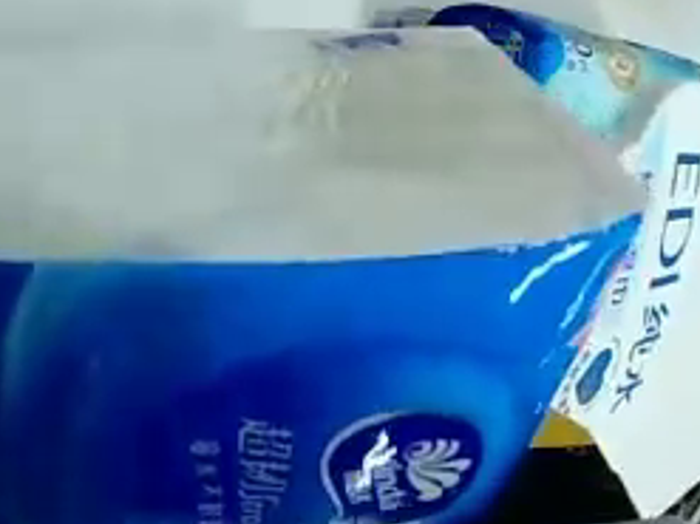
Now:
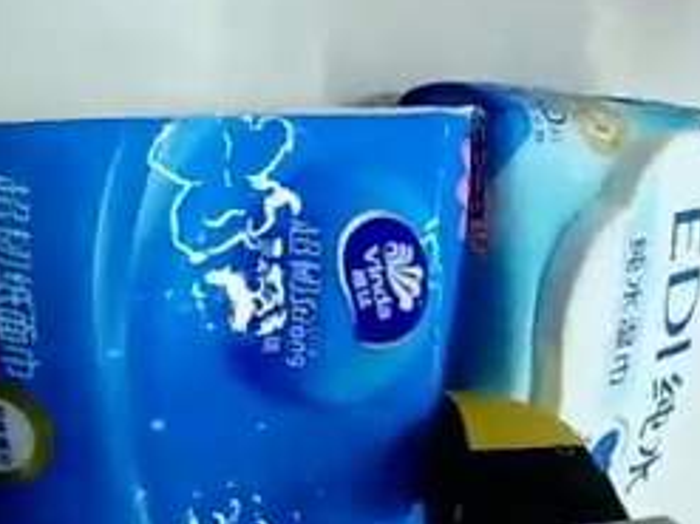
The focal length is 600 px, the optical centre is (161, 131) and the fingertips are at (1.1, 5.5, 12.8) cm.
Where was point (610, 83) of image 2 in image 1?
[620, 27]
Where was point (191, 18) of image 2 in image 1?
out of view
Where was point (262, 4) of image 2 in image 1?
out of view
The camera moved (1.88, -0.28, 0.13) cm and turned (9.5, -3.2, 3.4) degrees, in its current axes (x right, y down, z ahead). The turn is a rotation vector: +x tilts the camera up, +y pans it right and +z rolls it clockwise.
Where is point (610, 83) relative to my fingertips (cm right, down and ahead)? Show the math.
In image 1: (620, 27)
Lens distortion: too large to triangulate
Depth ≈ 17.3 cm
Right of the camera ≈ 16.4 cm
Down from the camera ≈ -1.8 cm
From the fingertips = (right, down, depth) - fingertips = (16.4, -1.8, 17.3) - (1.1, 5.5, 12.8) = (15.3, -7.3, 4.5) cm
Between the fingers? no
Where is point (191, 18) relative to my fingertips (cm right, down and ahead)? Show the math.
In image 1: out of view, so can't triangulate
Depth ≈ 14.6 cm
Right of the camera = (x - centre x) × depth / focal length = (191 - 161) × 14.6 / 600 = 0.7 cm
Down from the camera = (y - centre y) × depth / focal length = (18 - 131) × 14.6 / 600 = -2.7 cm
From the fingertips = (right, down, depth) - fingertips = (0.7, -2.7, 14.6) - (1.1, 5.5, 12.8) = (-0.4, -8.2, 1.8) cm
Between the fingers? no
